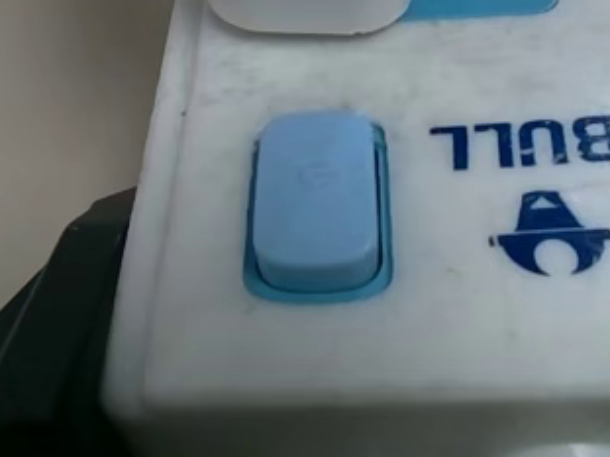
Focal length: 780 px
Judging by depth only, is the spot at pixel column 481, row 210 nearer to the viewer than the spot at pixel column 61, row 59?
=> yes
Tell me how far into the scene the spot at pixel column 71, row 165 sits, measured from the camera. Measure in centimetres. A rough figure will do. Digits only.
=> 12
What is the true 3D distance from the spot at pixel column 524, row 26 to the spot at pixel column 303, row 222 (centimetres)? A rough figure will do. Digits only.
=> 4
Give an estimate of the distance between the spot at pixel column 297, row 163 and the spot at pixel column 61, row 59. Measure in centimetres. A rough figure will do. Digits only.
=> 8
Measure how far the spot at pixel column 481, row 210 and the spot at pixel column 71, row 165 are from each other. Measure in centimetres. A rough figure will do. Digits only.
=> 7
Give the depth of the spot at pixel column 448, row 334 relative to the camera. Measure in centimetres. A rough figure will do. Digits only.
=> 6
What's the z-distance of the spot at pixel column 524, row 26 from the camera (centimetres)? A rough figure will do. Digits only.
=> 8
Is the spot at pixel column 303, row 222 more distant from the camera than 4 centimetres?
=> yes
